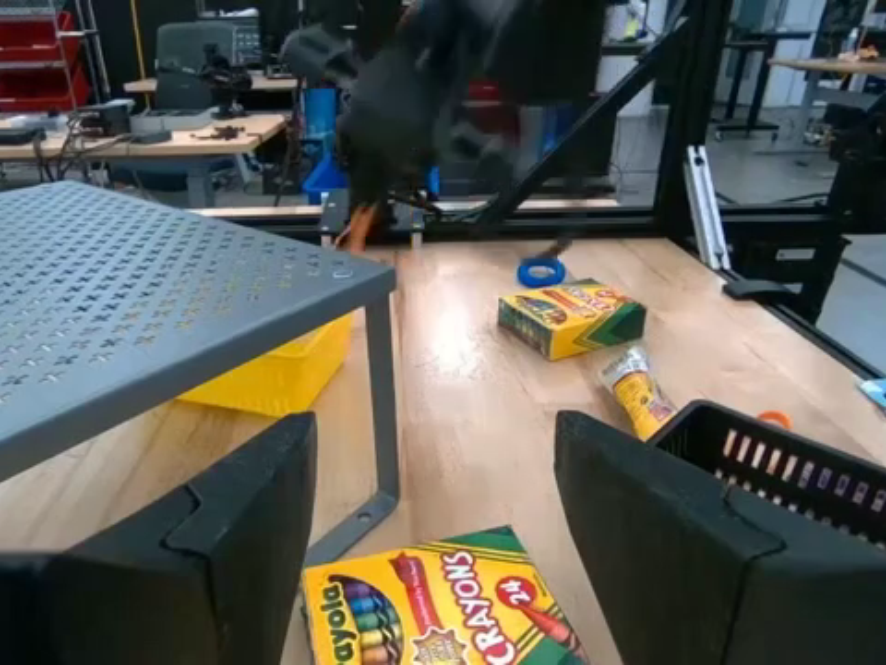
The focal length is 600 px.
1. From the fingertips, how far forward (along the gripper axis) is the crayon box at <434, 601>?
Around 9.6cm.
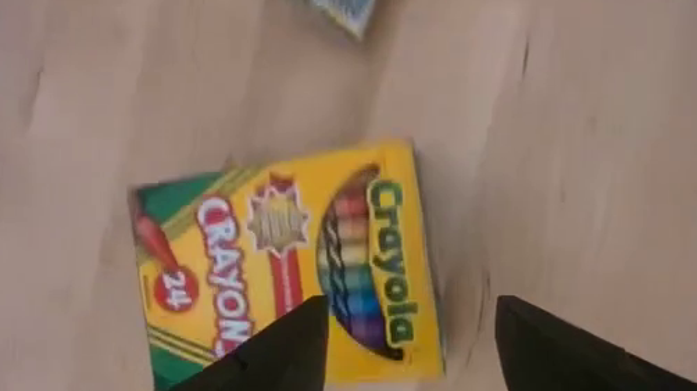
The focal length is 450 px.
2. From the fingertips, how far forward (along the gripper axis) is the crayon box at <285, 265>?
Around 3.2cm.
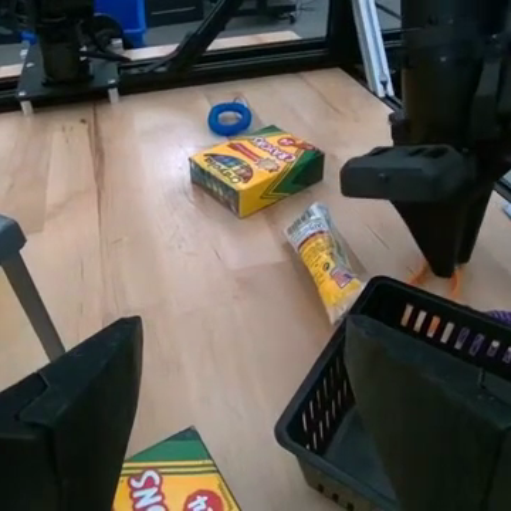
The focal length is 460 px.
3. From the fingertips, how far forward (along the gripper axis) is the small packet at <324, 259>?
Around 18.3cm.
